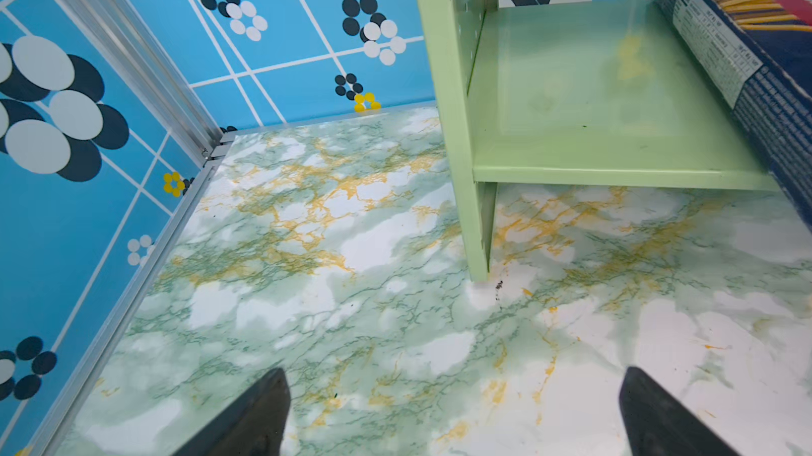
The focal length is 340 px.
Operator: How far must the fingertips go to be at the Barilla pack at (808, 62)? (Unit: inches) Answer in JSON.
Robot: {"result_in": 7.3}
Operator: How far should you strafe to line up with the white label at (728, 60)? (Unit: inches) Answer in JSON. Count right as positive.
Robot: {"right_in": 5.8}
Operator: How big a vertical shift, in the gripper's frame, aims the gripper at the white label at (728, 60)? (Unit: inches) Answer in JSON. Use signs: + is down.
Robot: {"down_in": -2.6}
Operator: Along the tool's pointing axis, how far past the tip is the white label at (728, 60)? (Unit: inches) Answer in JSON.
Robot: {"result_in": 4.9}
